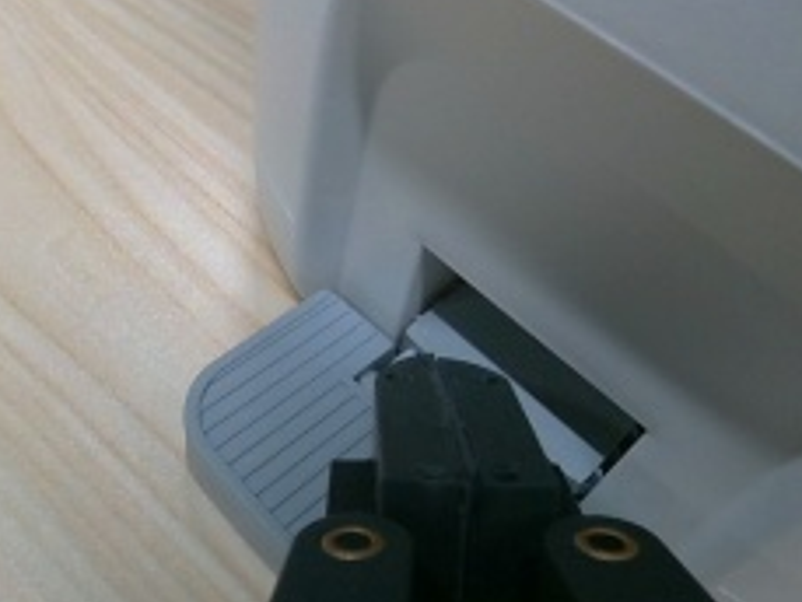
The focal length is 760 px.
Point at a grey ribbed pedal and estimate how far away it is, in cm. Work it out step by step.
Location: (278, 418)
Endpoints: (215, 498), (366, 323)
Apparent span = sqrt((366 - 215)**2 + (498 - 323)**2) = 231 px
True span ~ 3.6 cm
Distance = focal length * true span / apparent span = 760 * 3.6 / 231 = 11.8 cm
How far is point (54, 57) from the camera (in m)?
0.17
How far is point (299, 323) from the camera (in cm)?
12.1
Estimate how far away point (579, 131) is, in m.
0.07
